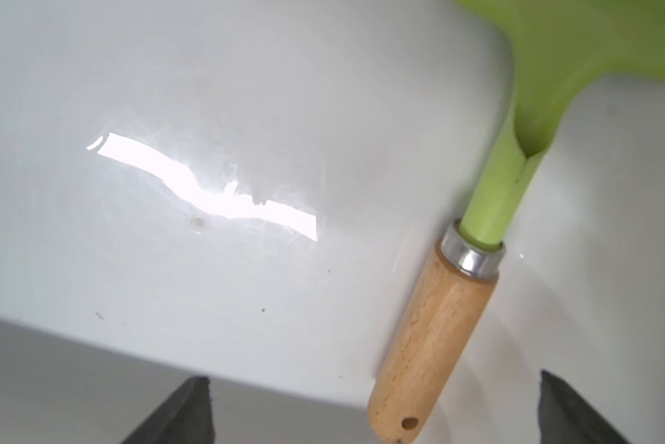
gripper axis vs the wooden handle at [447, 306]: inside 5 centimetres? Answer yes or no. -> Yes.
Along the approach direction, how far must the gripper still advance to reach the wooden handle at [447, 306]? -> 3.1 centimetres.
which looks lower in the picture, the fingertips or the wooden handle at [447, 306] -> The fingertips.
